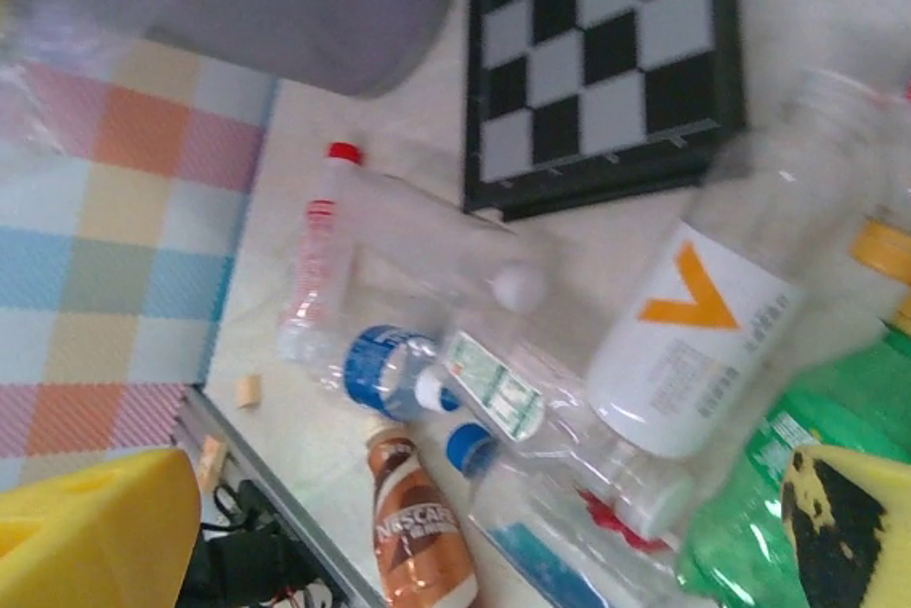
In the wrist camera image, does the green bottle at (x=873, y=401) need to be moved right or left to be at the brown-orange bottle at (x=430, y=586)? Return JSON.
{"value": "left"}
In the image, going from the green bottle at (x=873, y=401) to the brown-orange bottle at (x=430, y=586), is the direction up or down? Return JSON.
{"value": "down"}
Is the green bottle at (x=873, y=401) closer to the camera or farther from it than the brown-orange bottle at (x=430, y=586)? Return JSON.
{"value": "closer"}
